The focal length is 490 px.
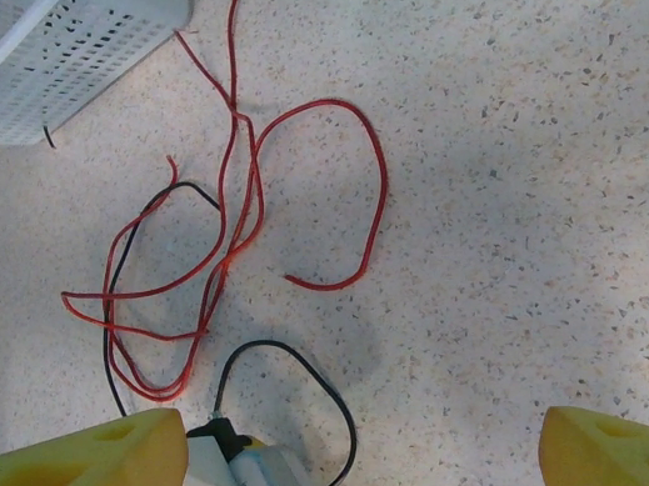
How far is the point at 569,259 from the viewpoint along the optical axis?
0.202 m

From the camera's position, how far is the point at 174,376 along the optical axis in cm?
35.8

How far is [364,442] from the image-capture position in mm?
253

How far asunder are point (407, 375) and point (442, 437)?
0.110 feet

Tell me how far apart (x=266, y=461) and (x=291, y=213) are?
6.84 inches

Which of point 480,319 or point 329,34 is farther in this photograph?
point 329,34

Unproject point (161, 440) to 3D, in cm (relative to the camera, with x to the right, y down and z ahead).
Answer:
(-2.8, 3.4, 8.5)

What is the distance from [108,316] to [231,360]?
0.151 m

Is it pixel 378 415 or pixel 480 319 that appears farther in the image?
pixel 378 415

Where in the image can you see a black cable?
(106, 344)

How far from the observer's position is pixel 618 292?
18.9 cm

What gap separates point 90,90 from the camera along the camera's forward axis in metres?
0.460

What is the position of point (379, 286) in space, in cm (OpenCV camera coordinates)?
(3.0, 2.3, 26.0)

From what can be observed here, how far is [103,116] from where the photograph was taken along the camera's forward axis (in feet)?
1.558

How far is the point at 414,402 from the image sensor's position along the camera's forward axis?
23.8 centimetres

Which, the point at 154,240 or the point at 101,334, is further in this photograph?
the point at 101,334

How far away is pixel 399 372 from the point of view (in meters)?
0.245

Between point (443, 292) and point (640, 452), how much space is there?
170mm
